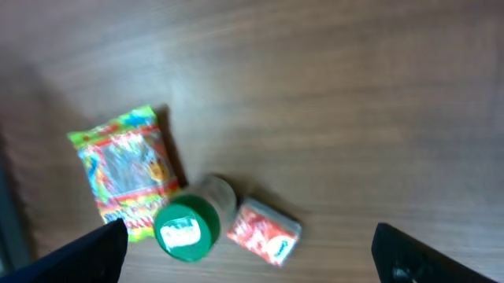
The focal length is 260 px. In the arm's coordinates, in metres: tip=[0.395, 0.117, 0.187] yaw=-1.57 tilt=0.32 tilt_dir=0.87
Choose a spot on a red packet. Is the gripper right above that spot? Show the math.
Red packet: at (263, 231)
Where the gripper would land: (294, 133)
Offset right in the image: about -0.027 m
Offset up in the image: about -0.108 m
Image right, in the arm's axes = (cos(yaw), sin(yaw)) = (cos(-1.57), sin(-1.57)) = (0.001, -1.000)
Image up, in the arm's axes = (-sin(yaw), cos(yaw)) = (1.000, 0.001)
Move = offset right * image right + offset up * image up = -0.027 * (0.001, -1.000) + (-0.108) * (1.000, 0.001) = (-0.108, 0.027) m
New position = tip + move = (0.395, 0.117) + (-0.108, 0.027) = (0.287, 0.144) m
Distance to move = sqrt((-0.108)^2 + 0.027^2) = 0.111 m
Lined up (within 0.02 m)? 0.111 >= 0.02, so no
